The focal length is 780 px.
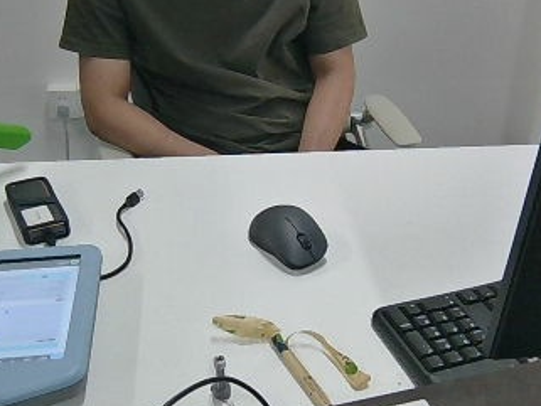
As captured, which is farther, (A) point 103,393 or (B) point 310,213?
(B) point 310,213

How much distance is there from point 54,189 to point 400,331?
50.2 cm

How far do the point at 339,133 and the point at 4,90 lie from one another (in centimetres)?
129.1

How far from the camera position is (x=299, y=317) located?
775 millimetres

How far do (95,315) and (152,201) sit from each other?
266mm

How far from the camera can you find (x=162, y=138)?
1.322 meters

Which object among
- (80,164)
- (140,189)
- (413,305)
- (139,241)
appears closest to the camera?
(413,305)

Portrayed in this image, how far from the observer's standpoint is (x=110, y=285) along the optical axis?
82.2 centimetres

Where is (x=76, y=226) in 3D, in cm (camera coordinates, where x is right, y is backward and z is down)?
(-23.1, -92.5, 2.8)

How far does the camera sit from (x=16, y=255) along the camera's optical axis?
0.815m

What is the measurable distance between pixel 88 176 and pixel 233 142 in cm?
39.7

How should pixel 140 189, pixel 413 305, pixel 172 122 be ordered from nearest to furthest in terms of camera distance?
1. pixel 413 305
2. pixel 140 189
3. pixel 172 122

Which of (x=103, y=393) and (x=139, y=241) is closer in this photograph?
(x=103, y=393)

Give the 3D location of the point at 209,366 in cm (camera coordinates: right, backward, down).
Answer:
(-5.6, -71.5, 15.2)

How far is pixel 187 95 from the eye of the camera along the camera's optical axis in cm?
137.9

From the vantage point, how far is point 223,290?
0.815 metres

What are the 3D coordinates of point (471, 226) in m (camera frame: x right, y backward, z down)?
(0.236, -0.921, 0.028)

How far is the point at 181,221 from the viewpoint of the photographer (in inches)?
36.68

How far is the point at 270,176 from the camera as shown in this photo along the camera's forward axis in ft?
3.382

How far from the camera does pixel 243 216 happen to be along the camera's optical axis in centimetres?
94.3

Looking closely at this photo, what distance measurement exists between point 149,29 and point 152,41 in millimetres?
20

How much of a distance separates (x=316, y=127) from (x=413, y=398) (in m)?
0.842

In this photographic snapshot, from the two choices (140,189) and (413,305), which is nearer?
(413,305)
